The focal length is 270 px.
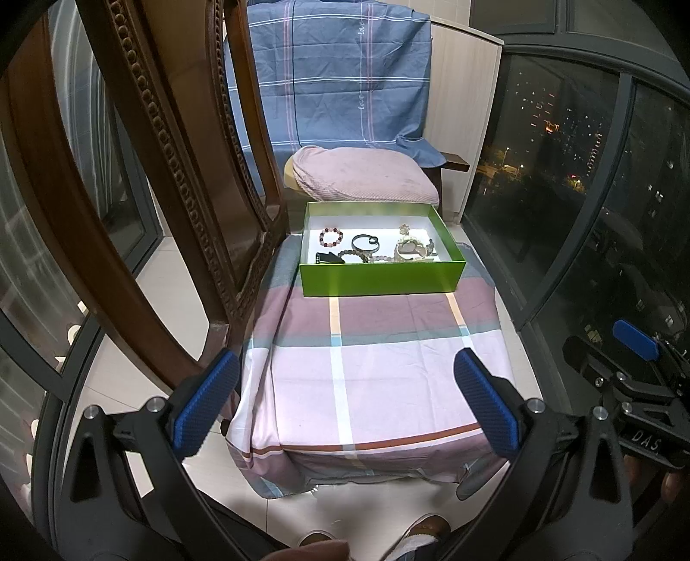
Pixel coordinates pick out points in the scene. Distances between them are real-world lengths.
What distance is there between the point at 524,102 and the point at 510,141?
0.700ft

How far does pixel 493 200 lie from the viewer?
1.14 metres

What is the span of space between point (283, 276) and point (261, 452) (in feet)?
0.92

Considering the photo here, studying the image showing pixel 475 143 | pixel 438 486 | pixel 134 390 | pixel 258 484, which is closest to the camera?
pixel 258 484

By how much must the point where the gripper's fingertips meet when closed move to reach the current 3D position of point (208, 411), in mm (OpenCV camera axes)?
(-46, 12, -58)

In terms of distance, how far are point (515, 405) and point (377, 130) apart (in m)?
1.19

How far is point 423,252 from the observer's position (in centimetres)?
50.8

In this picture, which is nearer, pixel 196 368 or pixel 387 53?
pixel 196 368

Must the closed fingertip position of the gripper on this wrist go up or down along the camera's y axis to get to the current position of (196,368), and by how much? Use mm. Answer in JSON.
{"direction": "down", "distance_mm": 50}

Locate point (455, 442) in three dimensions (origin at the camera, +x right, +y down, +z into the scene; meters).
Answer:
(0.141, 0.215, 0.266)

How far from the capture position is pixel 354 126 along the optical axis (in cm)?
102.7

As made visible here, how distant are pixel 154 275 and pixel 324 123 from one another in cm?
103.5

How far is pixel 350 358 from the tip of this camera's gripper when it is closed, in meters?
0.24

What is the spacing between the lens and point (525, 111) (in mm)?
777

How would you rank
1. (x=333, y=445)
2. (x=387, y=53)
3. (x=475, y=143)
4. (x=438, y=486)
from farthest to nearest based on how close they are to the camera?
(x=475, y=143), (x=387, y=53), (x=438, y=486), (x=333, y=445)

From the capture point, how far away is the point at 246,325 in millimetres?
320

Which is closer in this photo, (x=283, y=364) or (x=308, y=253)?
(x=283, y=364)

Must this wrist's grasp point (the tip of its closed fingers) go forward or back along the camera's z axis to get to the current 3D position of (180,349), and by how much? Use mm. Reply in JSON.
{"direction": "forward", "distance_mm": 54}

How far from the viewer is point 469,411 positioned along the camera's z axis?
293mm

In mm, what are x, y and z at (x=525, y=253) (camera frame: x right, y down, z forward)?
(752, -87, 916)

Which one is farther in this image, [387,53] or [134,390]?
[387,53]

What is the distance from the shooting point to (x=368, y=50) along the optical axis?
805 mm

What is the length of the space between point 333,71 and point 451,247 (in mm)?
929

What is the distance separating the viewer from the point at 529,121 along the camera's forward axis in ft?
2.54

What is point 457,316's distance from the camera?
41.5 cm

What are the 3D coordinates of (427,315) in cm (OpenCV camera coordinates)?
(13.6, 6.7, 41.8)

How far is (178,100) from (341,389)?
14.98 inches
